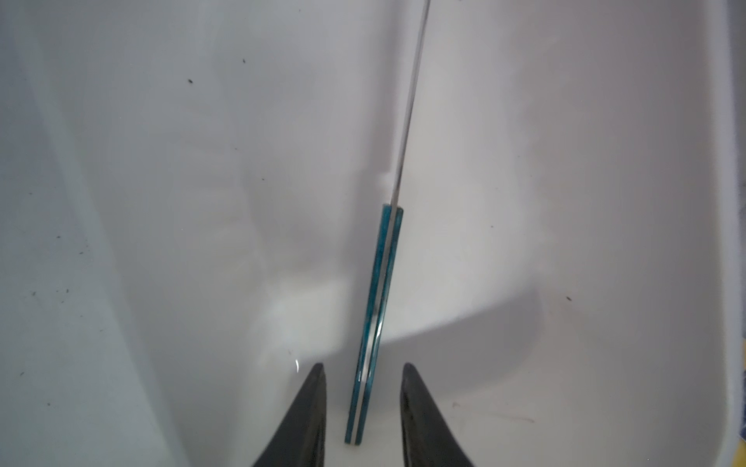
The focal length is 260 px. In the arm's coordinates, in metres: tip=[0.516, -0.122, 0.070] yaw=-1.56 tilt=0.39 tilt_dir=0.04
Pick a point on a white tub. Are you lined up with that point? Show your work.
White tub: pixel (563, 320)
Where the gripper would land: (364, 327)
Offset right in the picture ≈ 0.106 m
Offset up in the picture ≈ 0.002 m
Picture right, in the arm's axes = (cos(yaw), sin(yaw)) = (cos(-1.56), sin(-1.56)) = (0.011, -1.000)
Picture up, in the arm's axes = (-sin(yaw), cos(yaw)) = (1.000, 0.011)
Move = offset right · picture right + offset up · picture up = 0.106 · (0.011, -1.000) + 0.002 · (1.000, 0.011) = (0.003, -0.106) m
Target = tip + move = (0.516, -0.122) + (0.003, -0.106) = (0.519, -0.228) m
Distance to move = √(0.003² + (-0.106)²) = 0.106 m
Lined up (within 0.02 m)? 0.106 ≥ 0.02, so no
